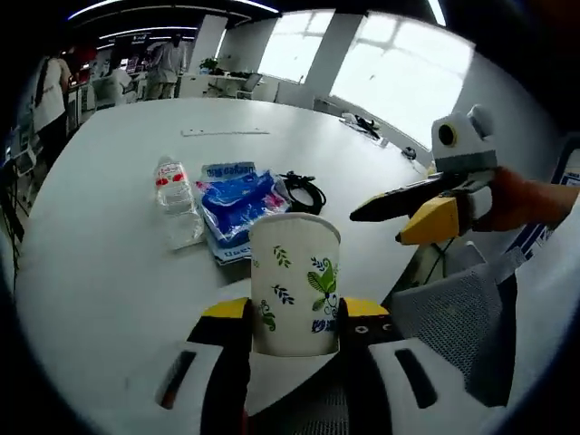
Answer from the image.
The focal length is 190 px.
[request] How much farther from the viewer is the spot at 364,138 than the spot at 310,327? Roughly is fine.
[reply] My estimate is 43 in.
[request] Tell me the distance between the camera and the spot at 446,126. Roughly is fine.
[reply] Estimated at 5 in.
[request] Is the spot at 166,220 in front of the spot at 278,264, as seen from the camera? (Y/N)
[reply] N
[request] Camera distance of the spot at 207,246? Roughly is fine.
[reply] 9 in or so.
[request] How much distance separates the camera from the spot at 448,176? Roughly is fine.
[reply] Roughly 6 in from the viewpoint.
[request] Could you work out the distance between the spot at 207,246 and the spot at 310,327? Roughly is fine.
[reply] Approximately 7 in.
